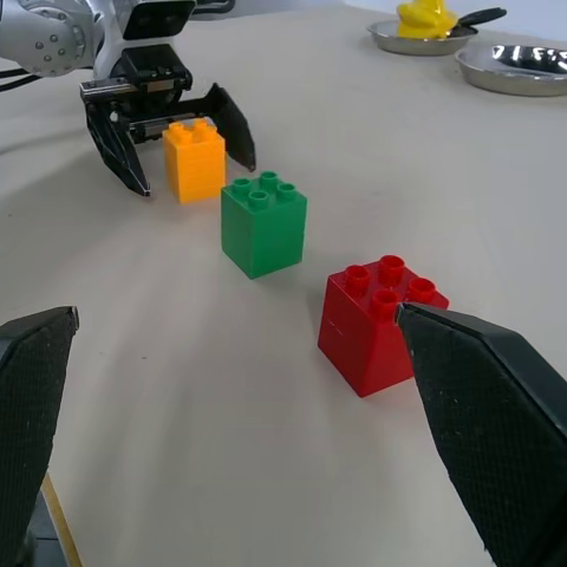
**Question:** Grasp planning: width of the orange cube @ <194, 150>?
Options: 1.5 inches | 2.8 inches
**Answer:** 1.5 inches

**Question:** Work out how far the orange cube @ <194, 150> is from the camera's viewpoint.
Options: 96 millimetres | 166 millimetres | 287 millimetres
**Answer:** 287 millimetres

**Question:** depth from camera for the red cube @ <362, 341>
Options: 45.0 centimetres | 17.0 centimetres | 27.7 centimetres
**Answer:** 17.0 centimetres

